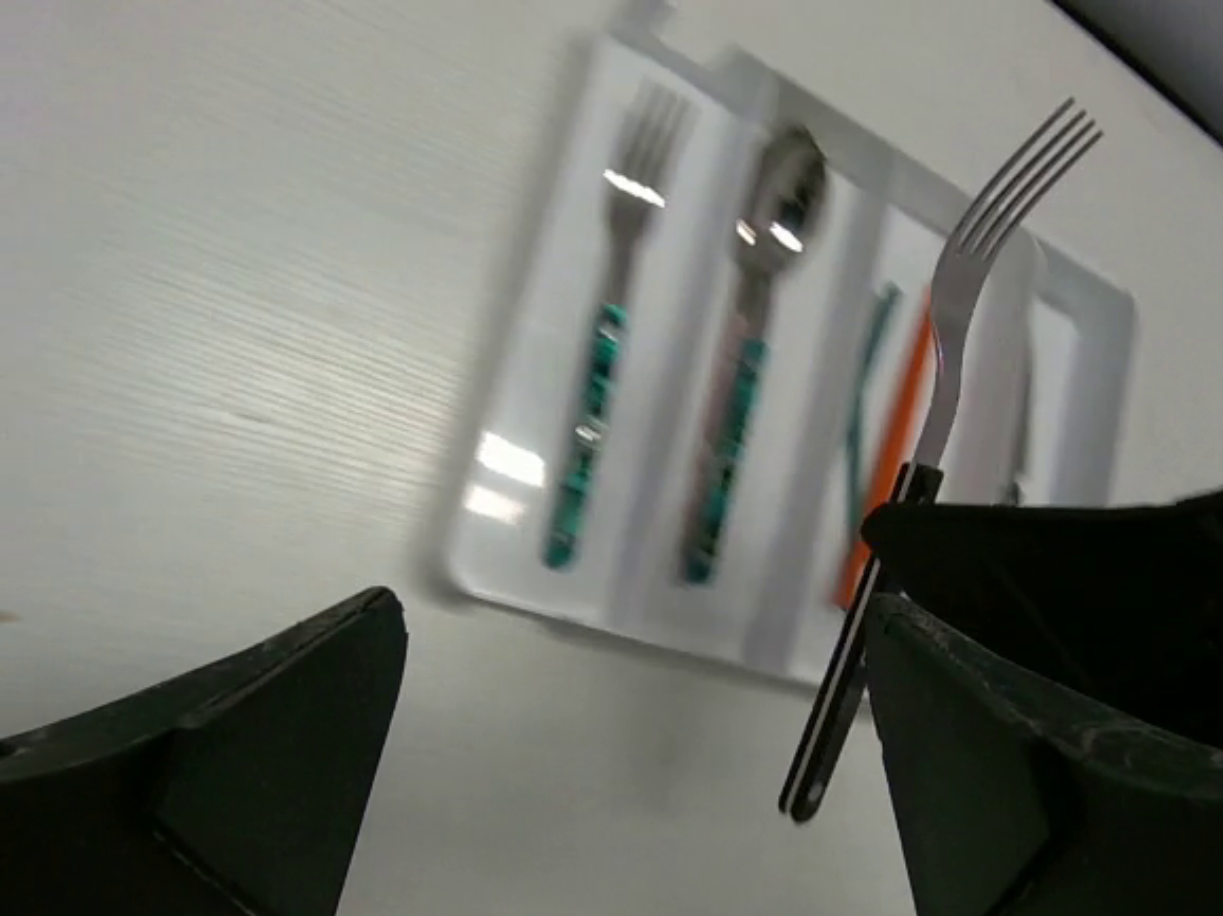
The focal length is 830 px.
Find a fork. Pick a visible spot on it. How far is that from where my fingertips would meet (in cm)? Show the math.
Where the fingertips would meet: pixel (631, 609), depth ≈ 14.9 cm
Fork: pixel (656, 121), depth ≈ 38.6 cm
Ahead = object depth - fingertip depth = 38.6 - 14.9 = 23.7 cm
Right of the fingertips ≈ 0.3 cm
Down from the fingertips ≈ -20.1 cm
Distance = sqrt(ahead^2 + right^2 + down^2) = sqrt(23.7^2 + 0.3^2 + (-20.1)^2) = 31.1 cm
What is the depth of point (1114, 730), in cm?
8.5
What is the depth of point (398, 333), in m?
0.33
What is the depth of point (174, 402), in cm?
29.8
